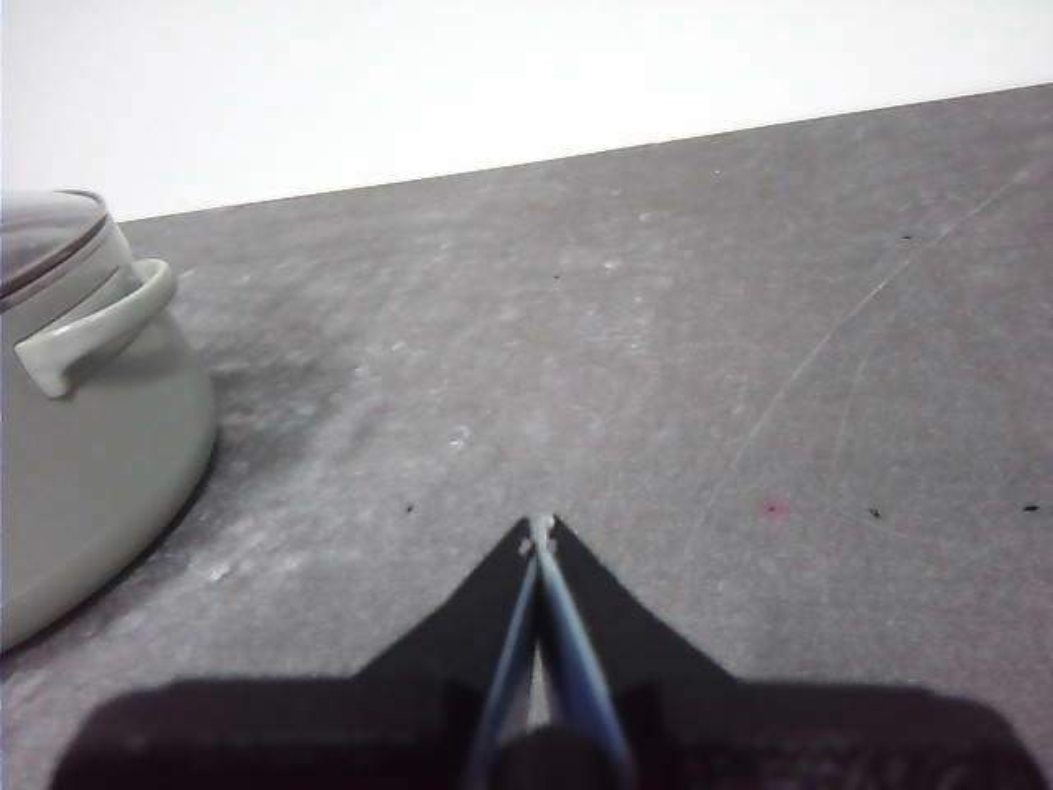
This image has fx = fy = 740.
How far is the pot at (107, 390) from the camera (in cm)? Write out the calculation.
True span ≈ 16.3 cm
Edge pixels: (107, 213), (107, 578)
Span in pixels = 578 - 213 = 365 px
Distance = focal length * true span / span in pixels = 740 * 16.3 / 365 = 33.0 cm
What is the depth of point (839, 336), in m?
0.385
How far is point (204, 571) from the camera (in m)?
0.334
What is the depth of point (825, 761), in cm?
5.3
